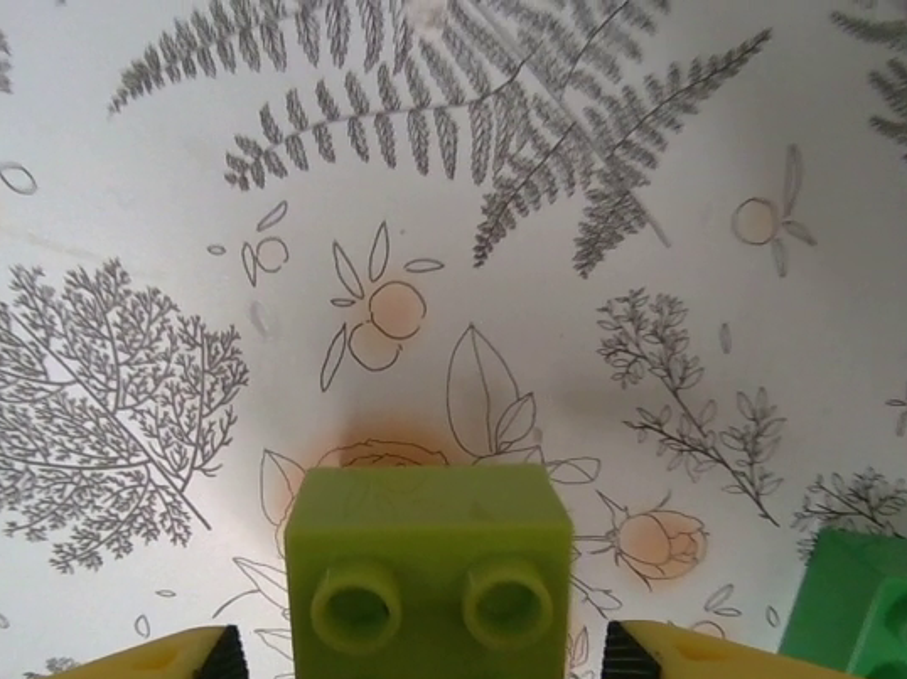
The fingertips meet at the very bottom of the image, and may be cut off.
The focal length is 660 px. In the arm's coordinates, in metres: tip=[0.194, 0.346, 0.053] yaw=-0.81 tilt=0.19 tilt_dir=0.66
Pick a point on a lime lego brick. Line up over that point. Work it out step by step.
Lime lego brick: at (430, 624)
Spot straight below the gripper: (426, 654)
Error right in the image ~ 0.000 m
Error up in the image ~ 0.013 m
Image right, in the arm's axes = (cos(yaw), sin(yaw)) = (cos(-0.81), sin(-0.81)) = (0.689, -0.724)
Image up, in the arm's axes = (-sin(yaw), cos(yaw)) = (0.724, 0.689)
Move = error right * image right + error up * image up = 0.000 * (0.689, -0.724) + 0.013 * (0.724, 0.689) = (0.009, 0.009) m
Target = tip + move = (0.194, 0.346) + (0.009, 0.009) = (0.203, 0.355) m
Length of the move = sqrt(0.009**2 + 0.009**2) = 0.013 m
Lined up before the move (within 0.02 m)? 0.013 < 0.02, so yes
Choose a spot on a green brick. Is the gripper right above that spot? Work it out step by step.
Green brick: at (877, 615)
Spot straight below the gripper: (426, 654)
Error right in the image ~ 0.084 m
Error up in the image ~ -0.011 m (measured in the arm's xy plane; from this camera angle, the point appears above the landing spot)
Image right, in the arm's axes = (cos(yaw), sin(yaw)) = (cos(-0.81), sin(-0.81)) = (0.689, -0.724)
Image up, in the arm's axes = (-sin(yaw), cos(yaw)) = (0.724, 0.689)
Move = error right * image right + error up * image up = 0.084 * (0.689, -0.724) + (-0.011) * (0.724, 0.689) = (0.050, -0.068) m
Target = tip + move = (0.194, 0.346) + (0.050, -0.068) = (0.244, 0.278) m
Length of the move = sqrt(0.050**2 + (-0.068)**2) = 0.084 m
Lined up (within 0.02 m)? 0.084 >= 0.02, so no
